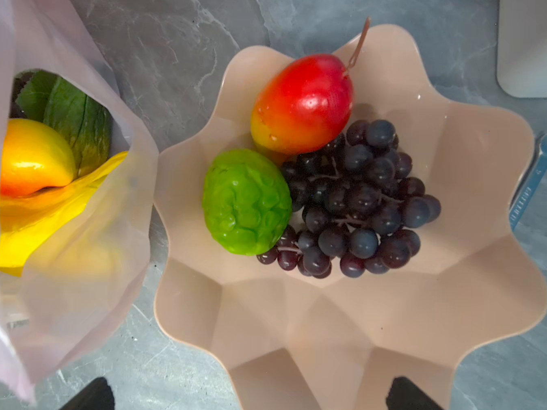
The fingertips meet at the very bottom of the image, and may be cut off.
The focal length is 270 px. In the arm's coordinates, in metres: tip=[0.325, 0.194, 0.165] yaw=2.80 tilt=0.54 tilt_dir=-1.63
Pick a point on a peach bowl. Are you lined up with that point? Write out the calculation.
Peach bowl: pixel (379, 337)
Going straight down, the gripper lands at: (277, 308)
Offset right in the picture ≈ 0.078 m
Offset up in the picture ≈ -0.017 m
Picture right, in the arm's axes = (cos(yaw), sin(yaw)) = (cos(2.80), sin(2.80)) = (-0.942, 0.335)
Picture up, in the arm's axes = (-sin(yaw), cos(yaw)) = (-0.335, -0.942)
Move = offset right · picture right + offset up · picture up = 0.078 · (-0.942, 0.335) + (-0.017) · (-0.335, -0.942) = (-0.068, 0.042) m
New position = tip + move = (0.325, 0.194) + (-0.068, 0.042) = (0.257, 0.236) m
Length of the move = √((-0.068)² + 0.042²) = 0.080 m
Lined up (within 0.02 m)? 0.080 ≥ 0.02, so no
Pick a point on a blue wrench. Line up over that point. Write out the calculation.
Blue wrench: pixel (536, 173)
Going straight down, the gripper lands at: (277, 308)
Offset right in the picture ≈ 0.205 m
Offset up in the picture ≈ 0.103 m
Picture right, in the arm's axes = (cos(yaw), sin(yaw)) = (cos(2.80), sin(2.80)) = (-0.942, 0.335)
Picture up, in the arm's axes = (-sin(yaw), cos(yaw)) = (-0.335, -0.942)
Move = offset right · picture right + offset up · picture up = 0.205 · (-0.942, 0.335) + 0.103 · (-0.335, -0.942) = (-0.228, -0.028) m
New position = tip + move = (0.325, 0.194) + (-0.228, -0.028) = (0.097, 0.166) m
Length of the move = √((-0.228)² + (-0.028)²) = 0.230 m
Lined up before moving (within 0.02 m)? 0.230 ≥ 0.02, so no
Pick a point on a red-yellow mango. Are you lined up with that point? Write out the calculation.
Red-yellow mango: pixel (304, 106)
Going straight down, the gripper lands at: (277, 308)
Offset right in the picture ≈ 0.022 m
Offset up in the picture ≈ 0.124 m
Picture right, in the arm's axes = (cos(yaw), sin(yaw)) = (cos(2.80), sin(2.80)) = (-0.942, 0.335)
Picture up, in the arm's axes = (-sin(yaw), cos(yaw)) = (-0.335, -0.942)
Move = offset right · picture right + offset up · picture up = 0.022 · (-0.942, 0.335) + 0.124 · (-0.335, -0.942) = (-0.062, -0.109) m
New position = tip + move = (0.325, 0.194) + (-0.062, -0.109) = (0.263, 0.085) m
Length of the move = √((-0.062)² + (-0.109)²) = 0.125 m
Lined up (within 0.02 m)? 0.125 ≥ 0.02, so no
